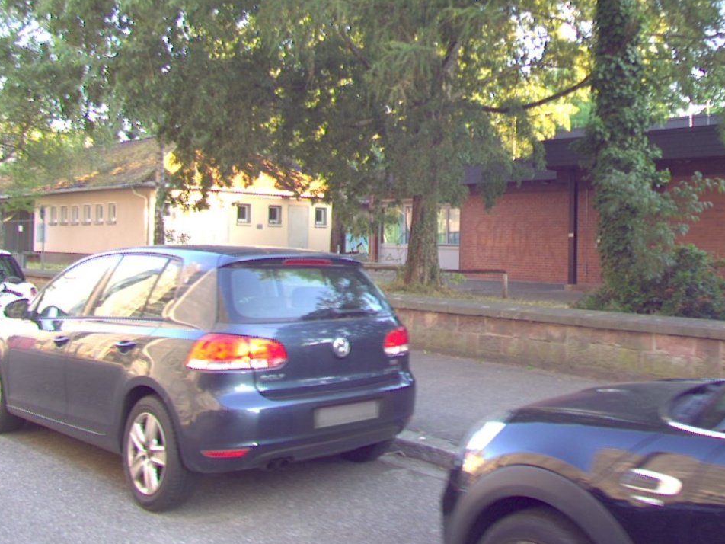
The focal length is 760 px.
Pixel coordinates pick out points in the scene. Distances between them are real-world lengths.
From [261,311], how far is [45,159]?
23.5 metres

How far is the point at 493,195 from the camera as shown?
19852mm

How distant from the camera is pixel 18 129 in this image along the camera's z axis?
26998 millimetres

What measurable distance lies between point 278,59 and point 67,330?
6581 mm

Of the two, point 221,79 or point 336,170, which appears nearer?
point 221,79

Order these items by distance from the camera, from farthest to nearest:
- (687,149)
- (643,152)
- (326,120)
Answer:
(687,149)
(326,120)
(643,152)

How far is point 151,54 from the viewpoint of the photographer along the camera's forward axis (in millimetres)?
10376

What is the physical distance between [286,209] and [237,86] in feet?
73.5

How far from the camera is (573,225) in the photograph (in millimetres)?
23070

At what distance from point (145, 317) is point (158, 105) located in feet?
28.3

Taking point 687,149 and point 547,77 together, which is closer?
point 687,149

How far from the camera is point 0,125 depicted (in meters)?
23.6

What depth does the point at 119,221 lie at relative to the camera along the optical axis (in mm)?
32489

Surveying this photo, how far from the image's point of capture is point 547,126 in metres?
20.5

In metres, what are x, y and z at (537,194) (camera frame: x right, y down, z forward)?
(5.68, -2.43, 24.05)

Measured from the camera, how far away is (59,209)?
37.0 meters

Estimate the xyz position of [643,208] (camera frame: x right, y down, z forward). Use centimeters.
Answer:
(427, -94, 1114)

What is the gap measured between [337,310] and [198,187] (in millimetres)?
12348

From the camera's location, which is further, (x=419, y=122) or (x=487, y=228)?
(x=487, y=228)

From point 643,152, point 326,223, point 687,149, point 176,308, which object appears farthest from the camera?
point 326,223

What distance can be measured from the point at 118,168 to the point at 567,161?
76.2ft

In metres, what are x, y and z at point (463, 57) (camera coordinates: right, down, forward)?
(1.44, -2.96, 10.56)

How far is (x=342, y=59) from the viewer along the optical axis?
12083 millimetres
